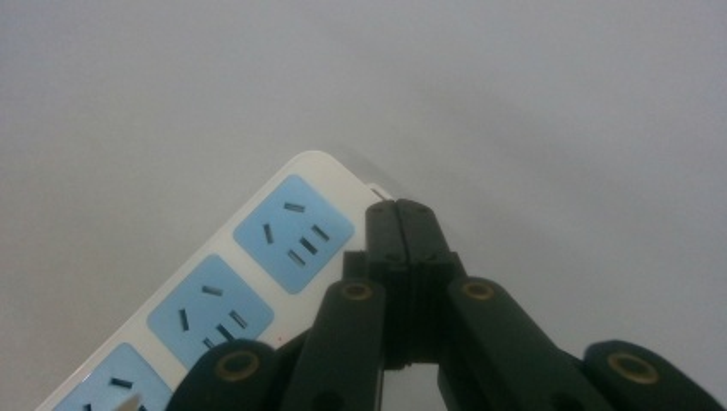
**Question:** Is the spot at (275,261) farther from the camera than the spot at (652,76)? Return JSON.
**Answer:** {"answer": false}

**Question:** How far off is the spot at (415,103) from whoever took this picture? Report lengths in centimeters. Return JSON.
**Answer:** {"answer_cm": 18.7}

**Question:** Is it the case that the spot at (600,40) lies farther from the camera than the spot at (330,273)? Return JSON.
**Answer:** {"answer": true}

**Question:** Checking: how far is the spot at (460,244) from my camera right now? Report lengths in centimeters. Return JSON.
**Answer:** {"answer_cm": 17.1}

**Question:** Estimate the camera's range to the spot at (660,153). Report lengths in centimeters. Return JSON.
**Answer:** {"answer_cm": 18.3}

